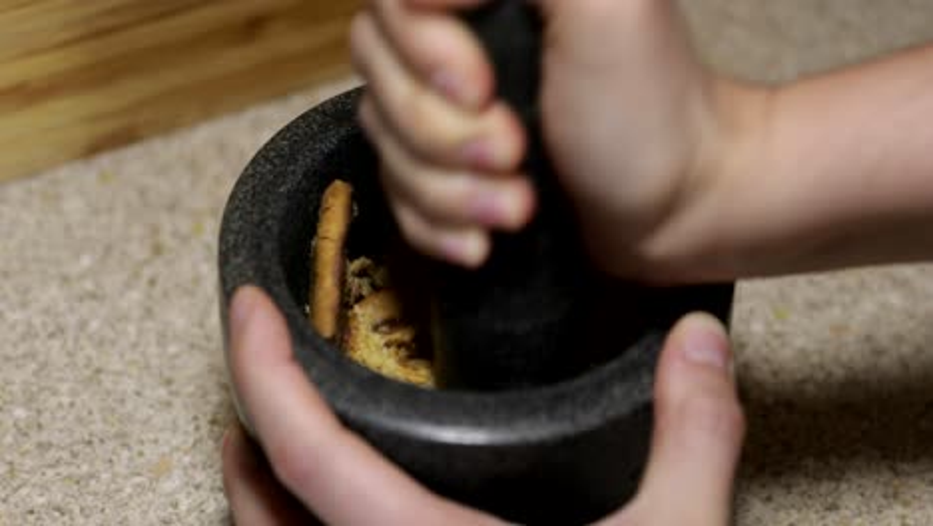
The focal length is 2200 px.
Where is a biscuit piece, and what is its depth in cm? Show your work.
Position in the image: (329, 258)
Opposite edges: (321, 335), (337, 182)
Size in pixels = √((337 - 321)² + (335 - 182)²) = 154 px
Physical size ≈ 4.6 cm
Distance = focal length × physical size / size in pixels = 2200 × 4.6 / 154 = 65.7 cm
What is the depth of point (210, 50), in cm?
84.7
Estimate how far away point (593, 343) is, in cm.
65.2
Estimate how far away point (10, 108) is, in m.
0.813
